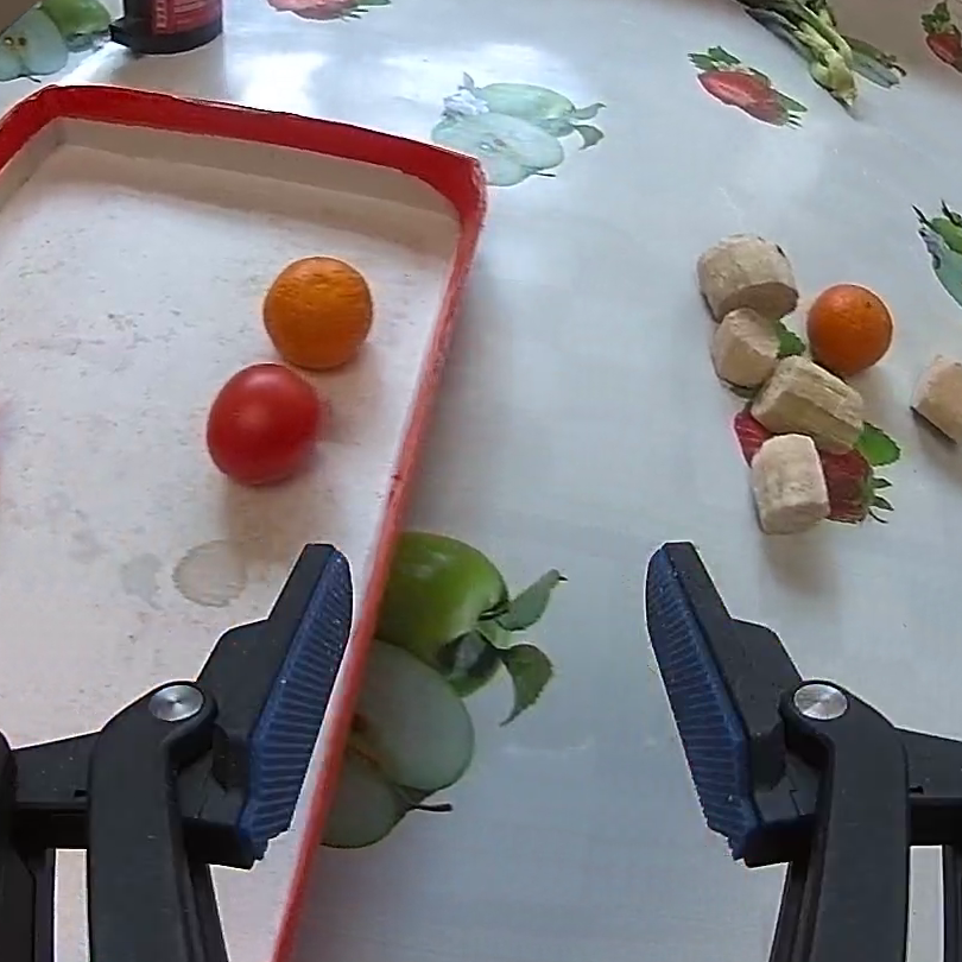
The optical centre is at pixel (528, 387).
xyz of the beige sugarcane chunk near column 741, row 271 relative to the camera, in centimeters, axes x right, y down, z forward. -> [9.2, -3.8, 26.1]
